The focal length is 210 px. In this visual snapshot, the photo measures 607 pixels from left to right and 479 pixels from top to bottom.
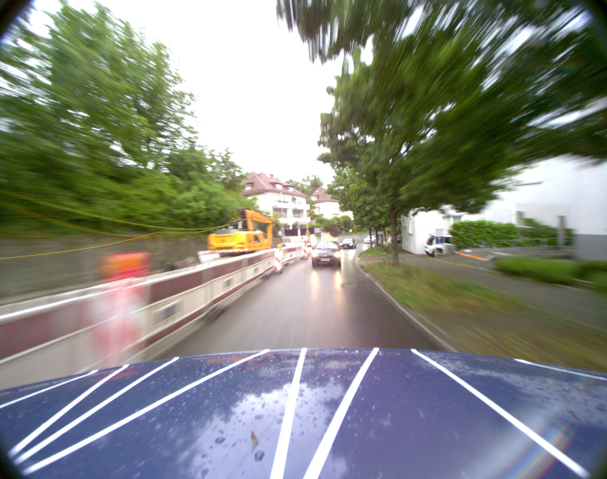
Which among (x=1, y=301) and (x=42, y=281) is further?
(x=42, y=281)

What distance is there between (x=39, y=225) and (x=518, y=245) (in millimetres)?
21968

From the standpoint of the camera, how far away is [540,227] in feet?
43.1

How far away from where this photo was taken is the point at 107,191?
11.0 m

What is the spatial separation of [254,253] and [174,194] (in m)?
6.81

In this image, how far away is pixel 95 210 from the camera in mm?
9861

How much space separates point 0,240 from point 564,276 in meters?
16.8

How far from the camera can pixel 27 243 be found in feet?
25.0

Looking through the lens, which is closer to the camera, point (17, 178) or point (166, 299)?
point (166, 299)

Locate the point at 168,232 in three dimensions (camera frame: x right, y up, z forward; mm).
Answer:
(-9250, 626, 14489)

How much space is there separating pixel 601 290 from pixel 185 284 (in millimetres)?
8431

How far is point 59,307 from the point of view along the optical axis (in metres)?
6.81

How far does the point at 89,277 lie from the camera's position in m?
9.19

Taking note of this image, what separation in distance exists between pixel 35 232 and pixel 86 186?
3.29 metres

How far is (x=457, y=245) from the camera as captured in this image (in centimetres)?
1211

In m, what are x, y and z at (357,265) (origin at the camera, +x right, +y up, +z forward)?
(3.19, -1.40, 12.89)

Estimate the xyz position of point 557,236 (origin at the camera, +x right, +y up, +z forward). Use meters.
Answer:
(13.08, 0.26, 11.04)

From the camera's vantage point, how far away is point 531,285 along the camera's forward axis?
6056mm

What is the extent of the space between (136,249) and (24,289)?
4.60 meters

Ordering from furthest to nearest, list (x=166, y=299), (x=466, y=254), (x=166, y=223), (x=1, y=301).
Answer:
(x=166, y=223) → (x=466, y=254) → (x=1, y=301) → (x=166, y=299)

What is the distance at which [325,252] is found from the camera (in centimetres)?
1278

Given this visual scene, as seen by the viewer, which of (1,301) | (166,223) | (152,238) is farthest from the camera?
(166,223)

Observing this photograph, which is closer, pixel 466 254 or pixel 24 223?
pixel 24 223
